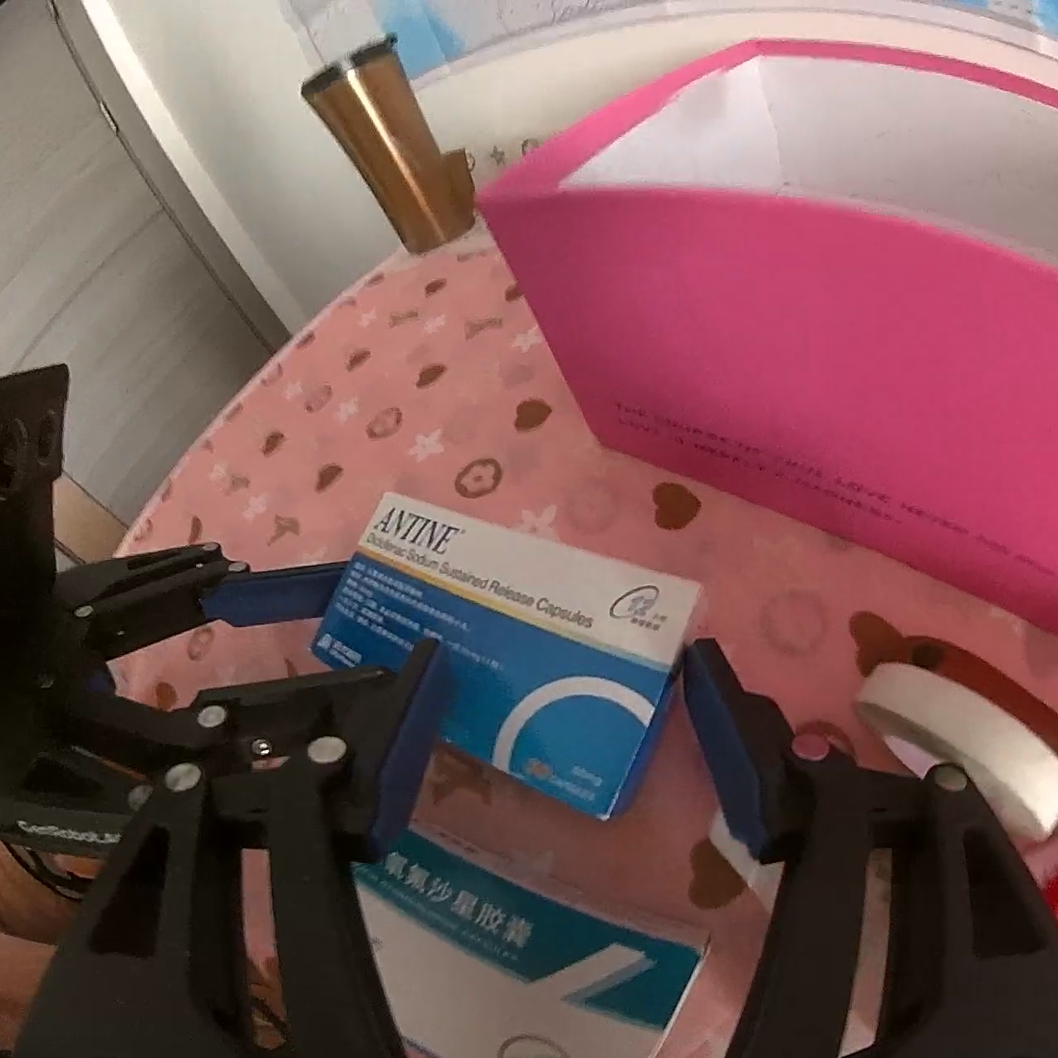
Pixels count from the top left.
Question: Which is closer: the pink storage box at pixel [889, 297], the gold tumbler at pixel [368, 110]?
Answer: pink storage box

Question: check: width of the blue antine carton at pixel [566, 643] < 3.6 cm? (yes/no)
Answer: No

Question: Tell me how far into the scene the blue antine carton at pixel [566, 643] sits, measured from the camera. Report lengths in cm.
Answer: 11.8

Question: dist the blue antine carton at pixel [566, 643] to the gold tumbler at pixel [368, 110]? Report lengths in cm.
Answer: 39.9

